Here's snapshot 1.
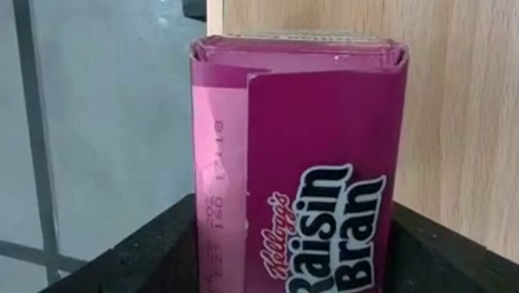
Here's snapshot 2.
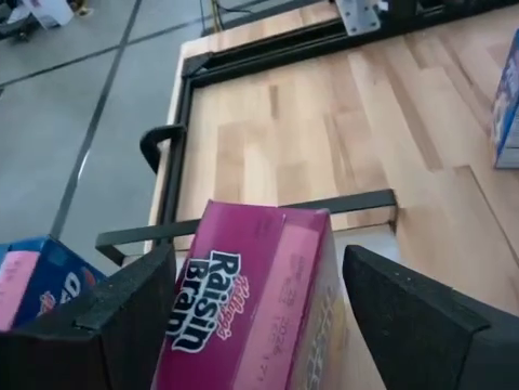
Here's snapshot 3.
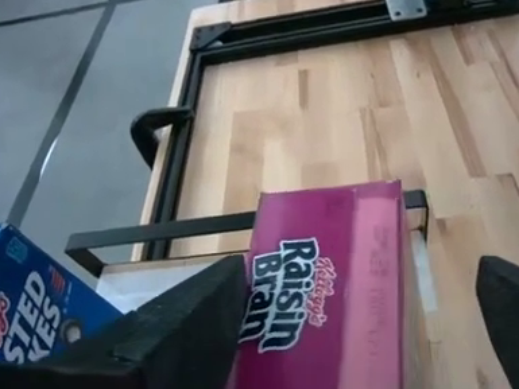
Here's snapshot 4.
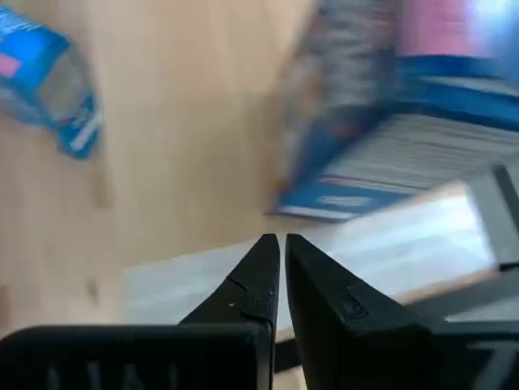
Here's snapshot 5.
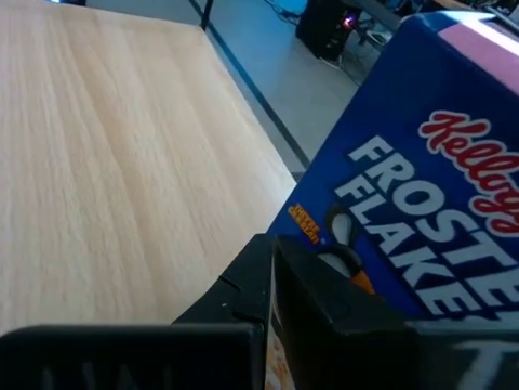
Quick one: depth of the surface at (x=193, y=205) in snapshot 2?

47.8cm

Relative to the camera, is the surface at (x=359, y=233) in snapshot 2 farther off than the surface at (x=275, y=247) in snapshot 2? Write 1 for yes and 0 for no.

1

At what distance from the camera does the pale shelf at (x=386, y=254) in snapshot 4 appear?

18.7cm

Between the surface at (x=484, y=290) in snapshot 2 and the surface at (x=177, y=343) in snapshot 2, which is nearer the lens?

the surface at (x=177, y=343) in snapshot 2

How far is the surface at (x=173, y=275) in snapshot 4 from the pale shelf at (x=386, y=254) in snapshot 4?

11.0cm

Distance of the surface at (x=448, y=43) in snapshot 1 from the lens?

17.9cm

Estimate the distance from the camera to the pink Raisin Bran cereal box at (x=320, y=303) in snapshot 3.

9.9cm

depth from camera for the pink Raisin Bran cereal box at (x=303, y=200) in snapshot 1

7.9cm

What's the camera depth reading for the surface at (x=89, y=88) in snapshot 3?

237.3cm

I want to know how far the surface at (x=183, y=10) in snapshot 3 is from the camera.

267.3cm

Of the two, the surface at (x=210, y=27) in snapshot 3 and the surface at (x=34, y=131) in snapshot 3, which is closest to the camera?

the surface at (x=210, y=27) in snapshot 3

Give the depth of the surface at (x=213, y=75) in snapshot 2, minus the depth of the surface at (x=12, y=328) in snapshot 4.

36.2cm

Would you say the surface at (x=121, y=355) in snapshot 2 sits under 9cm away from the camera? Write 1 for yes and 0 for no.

1

